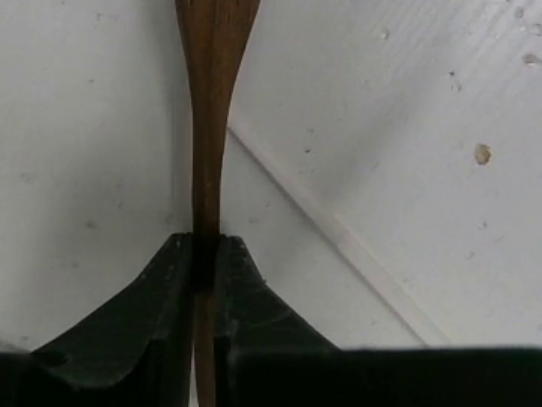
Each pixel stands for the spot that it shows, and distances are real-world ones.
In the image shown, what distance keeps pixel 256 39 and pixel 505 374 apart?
0.11m

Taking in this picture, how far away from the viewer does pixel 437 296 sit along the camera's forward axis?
0.17 metres

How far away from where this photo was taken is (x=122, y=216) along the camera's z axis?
0.483 feet

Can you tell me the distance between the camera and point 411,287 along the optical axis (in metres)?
0.17

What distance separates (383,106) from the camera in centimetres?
13.9

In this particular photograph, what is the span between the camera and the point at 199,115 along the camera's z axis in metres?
0.13

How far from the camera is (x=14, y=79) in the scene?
0.13 m

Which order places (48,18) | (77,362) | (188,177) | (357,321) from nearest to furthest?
1. (77,362)
2. (48,18)
3. (188,177)
4. (357,321)

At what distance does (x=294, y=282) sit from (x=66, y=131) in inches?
2.81

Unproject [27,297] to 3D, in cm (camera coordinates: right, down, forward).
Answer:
(-6.7, 2.6, 15.7)

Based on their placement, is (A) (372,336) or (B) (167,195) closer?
(B) (167,195)

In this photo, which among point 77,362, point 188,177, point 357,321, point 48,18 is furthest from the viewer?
point 357,321

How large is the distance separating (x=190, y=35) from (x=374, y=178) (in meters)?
0.06

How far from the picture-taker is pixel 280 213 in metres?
0.15

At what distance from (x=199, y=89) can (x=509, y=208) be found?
0.09 meters

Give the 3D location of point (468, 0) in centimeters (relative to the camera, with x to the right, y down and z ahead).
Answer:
(4.3, -4.4, 12.9)

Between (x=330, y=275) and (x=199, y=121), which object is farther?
(x=330, y=275)

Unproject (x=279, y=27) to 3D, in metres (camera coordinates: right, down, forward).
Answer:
(0.002, -0.038, 0.128)

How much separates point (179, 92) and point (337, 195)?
47 mm

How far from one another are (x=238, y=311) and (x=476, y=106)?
0.268 feet

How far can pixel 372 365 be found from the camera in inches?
1.34

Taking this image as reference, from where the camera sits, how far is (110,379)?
0.06 m

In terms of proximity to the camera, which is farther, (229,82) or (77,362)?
(229,82)
